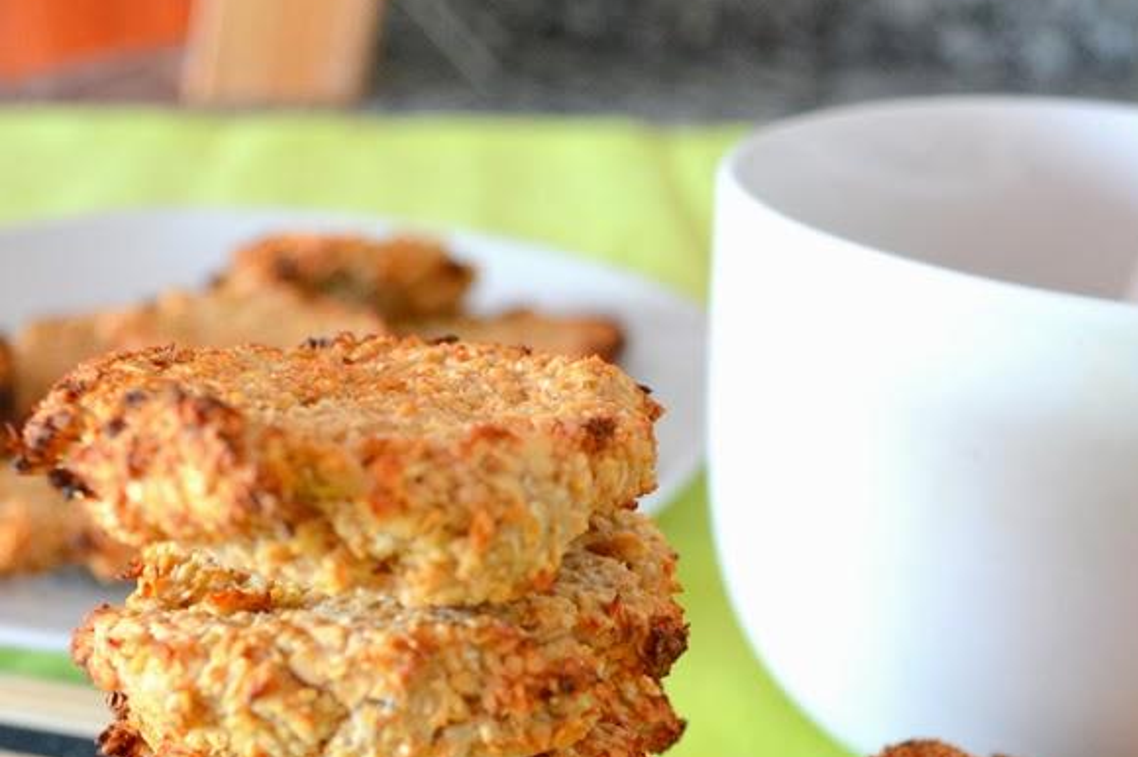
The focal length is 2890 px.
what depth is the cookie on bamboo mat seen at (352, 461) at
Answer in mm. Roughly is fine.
About 297 mm.
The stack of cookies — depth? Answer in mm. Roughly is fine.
About 300 mm.
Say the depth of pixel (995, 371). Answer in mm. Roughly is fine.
About 367 mm.
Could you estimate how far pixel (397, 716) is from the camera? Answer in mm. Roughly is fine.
About 300 mm.
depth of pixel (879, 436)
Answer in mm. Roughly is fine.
About 382 mm.
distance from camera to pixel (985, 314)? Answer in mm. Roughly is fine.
About 364 mm.
